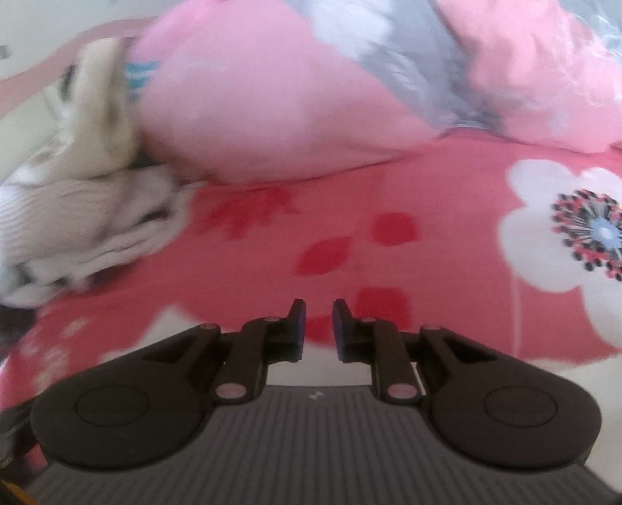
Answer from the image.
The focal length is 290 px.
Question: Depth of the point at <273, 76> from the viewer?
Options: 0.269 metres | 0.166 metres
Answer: 0.269 metres

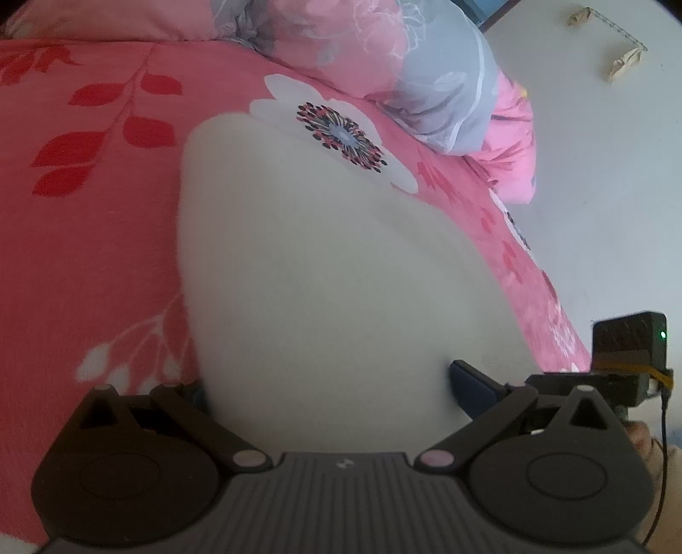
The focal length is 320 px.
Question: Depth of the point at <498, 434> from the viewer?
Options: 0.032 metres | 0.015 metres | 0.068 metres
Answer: 0.068 metres

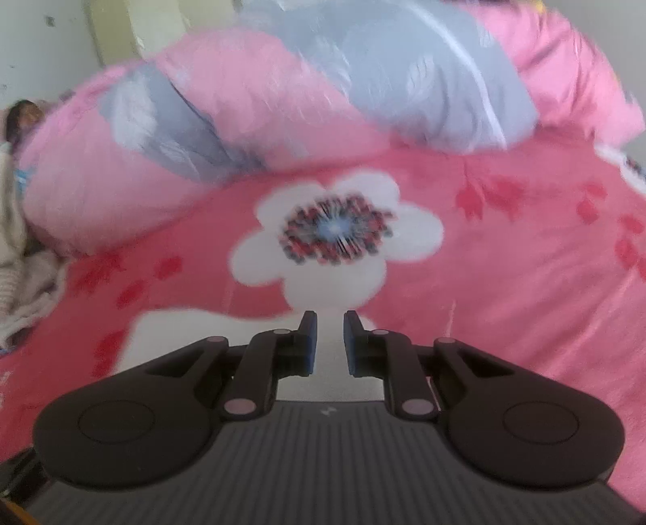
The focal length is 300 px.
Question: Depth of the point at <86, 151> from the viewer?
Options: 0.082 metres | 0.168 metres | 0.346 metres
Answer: 0.346 metres

